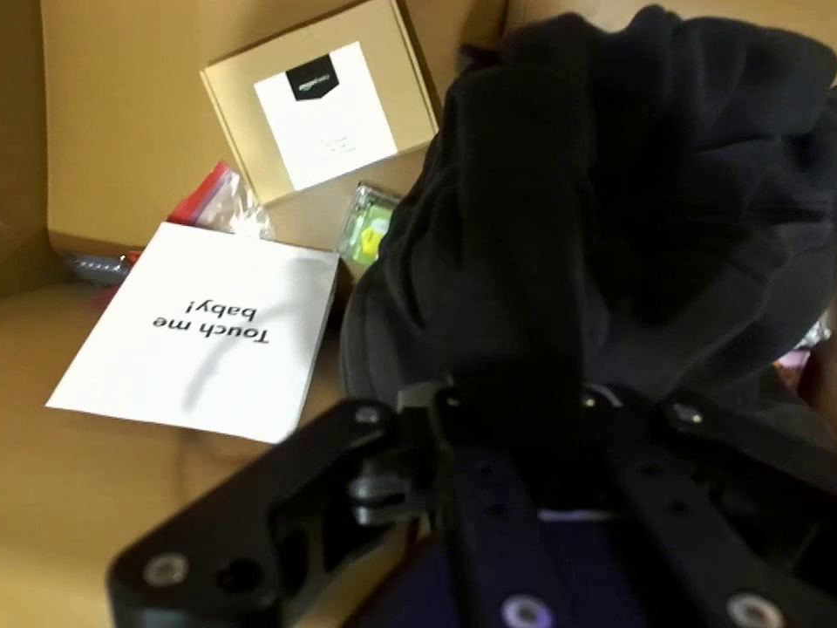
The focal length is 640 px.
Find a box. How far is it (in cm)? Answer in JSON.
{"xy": [321, 103], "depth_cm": 72.3}
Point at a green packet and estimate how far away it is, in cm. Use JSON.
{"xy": [375, 203], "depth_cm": 76.5}
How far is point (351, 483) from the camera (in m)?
0.116
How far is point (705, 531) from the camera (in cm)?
8.4
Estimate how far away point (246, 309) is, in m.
0.716
